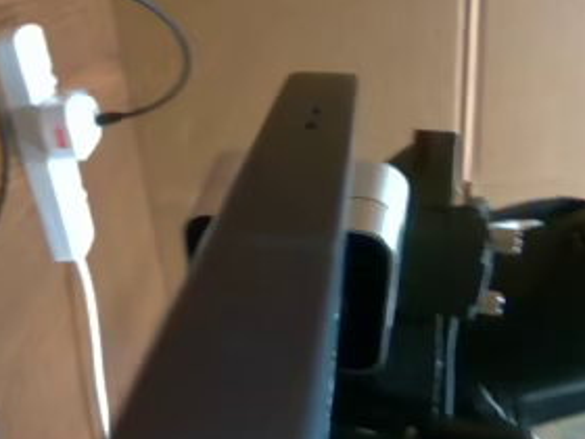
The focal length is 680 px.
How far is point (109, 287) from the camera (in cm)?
77.7
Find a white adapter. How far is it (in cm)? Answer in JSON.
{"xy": [57, 126], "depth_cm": 54.7}
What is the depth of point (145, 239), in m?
0.926
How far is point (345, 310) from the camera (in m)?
0.138
